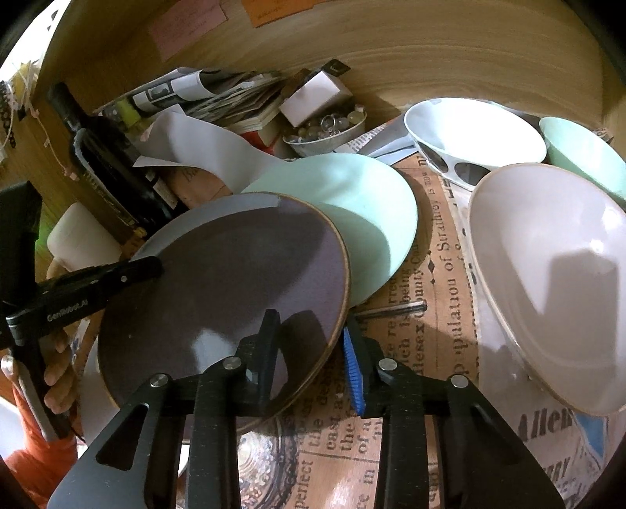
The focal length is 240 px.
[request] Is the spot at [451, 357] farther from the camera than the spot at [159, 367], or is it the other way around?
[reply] The spot at [159, 367]
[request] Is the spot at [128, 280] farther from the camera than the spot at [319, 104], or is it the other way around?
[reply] The spot at [319, 104]
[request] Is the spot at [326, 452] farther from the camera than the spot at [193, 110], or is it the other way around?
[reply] The spot at [193, 110]
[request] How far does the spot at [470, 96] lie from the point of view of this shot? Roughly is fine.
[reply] Approx. 0.20 m
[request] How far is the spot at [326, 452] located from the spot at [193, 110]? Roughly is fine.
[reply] Approx. 0.32 m
